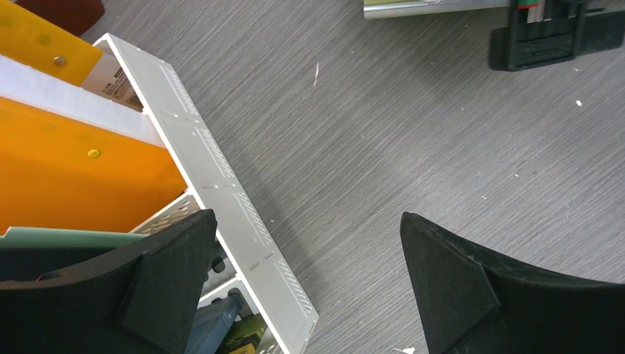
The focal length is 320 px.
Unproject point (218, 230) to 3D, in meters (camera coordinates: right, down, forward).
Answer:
(-0.077, 0.043, 0.259)

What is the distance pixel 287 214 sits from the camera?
33.7cm

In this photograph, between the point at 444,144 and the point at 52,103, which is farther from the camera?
the point at 444,144

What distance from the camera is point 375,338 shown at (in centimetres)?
31.9

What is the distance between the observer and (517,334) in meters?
0.066

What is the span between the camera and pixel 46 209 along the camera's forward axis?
25.0cm

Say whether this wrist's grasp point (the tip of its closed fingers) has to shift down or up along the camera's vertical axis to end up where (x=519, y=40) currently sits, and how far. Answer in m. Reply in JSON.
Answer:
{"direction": "up", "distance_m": 0.091}

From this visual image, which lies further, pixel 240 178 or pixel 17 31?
pixel 240 178

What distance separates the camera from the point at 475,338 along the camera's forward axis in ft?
0.270

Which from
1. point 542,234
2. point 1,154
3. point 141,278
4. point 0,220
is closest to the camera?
point 141,278

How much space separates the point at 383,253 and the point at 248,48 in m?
0.260

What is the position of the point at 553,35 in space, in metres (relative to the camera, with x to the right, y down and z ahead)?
(0.128, -0.076, 0.168)

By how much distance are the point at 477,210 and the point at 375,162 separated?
0.344 feet

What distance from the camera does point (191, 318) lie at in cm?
12.1

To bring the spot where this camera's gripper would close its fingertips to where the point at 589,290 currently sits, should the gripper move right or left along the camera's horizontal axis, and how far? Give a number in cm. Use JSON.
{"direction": "right", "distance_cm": 4.6}

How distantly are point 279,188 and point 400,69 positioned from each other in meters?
0.171

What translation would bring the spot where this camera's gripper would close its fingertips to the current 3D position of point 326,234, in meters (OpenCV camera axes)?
(0.018, 0.041, 0.179)

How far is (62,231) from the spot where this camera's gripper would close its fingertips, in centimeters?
14.5

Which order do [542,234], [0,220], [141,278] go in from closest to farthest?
1. [141,278]
2. [0,220]
3. [542,234]

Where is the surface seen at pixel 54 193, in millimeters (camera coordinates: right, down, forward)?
(-201, 12, 245)

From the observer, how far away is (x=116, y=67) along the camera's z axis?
0.925 ft

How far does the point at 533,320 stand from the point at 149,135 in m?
0.287

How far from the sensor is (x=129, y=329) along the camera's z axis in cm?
8.0

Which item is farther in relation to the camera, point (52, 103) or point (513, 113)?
point (513, 113)

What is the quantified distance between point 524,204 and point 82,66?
40.4cm

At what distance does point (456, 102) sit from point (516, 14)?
0.144m

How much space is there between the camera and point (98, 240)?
19.7 cm
